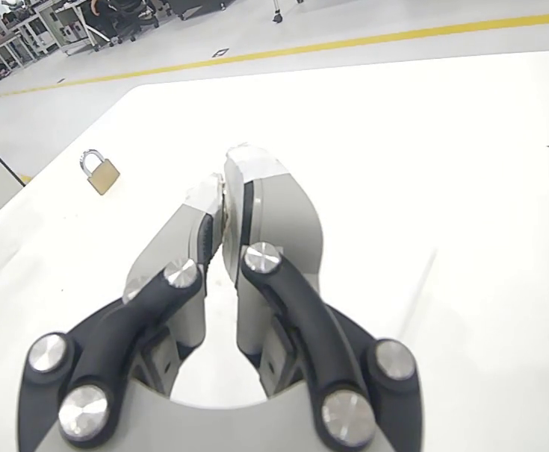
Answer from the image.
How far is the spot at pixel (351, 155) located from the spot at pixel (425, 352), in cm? 19.9
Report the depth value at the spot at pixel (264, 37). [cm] 266.9
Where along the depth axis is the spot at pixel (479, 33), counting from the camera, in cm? 176.4
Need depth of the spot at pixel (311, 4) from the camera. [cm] 285.5
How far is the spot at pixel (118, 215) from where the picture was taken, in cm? 44.2
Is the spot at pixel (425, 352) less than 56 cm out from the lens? yep
